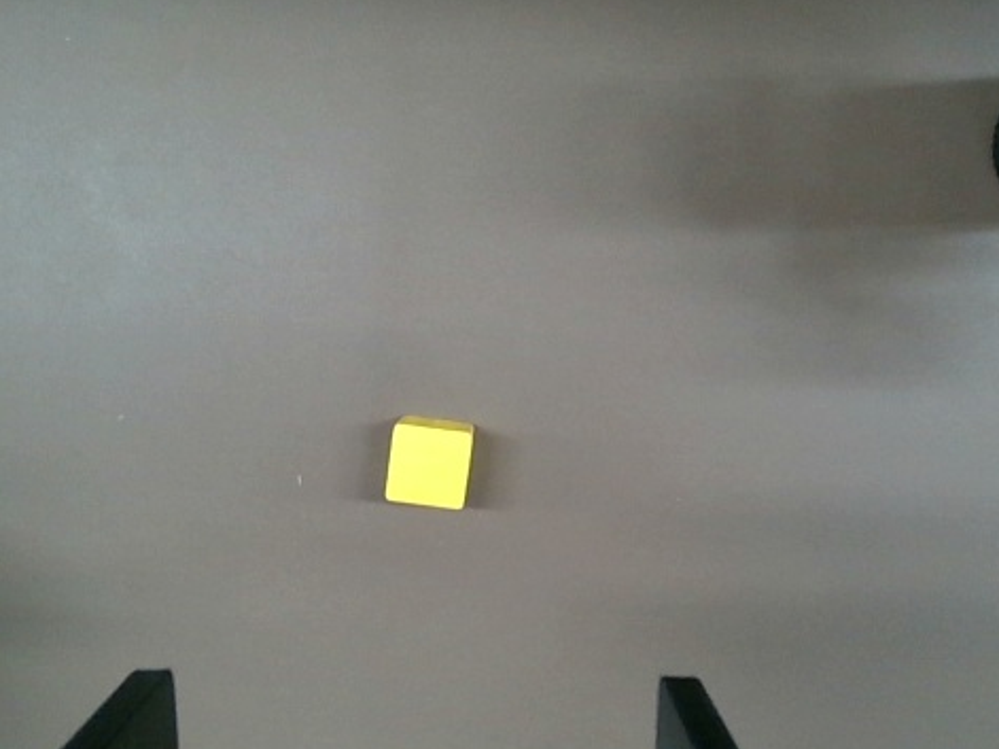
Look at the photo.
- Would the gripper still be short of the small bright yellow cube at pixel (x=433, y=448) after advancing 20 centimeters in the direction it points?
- Yes.
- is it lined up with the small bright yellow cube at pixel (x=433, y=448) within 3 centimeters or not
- Yes.
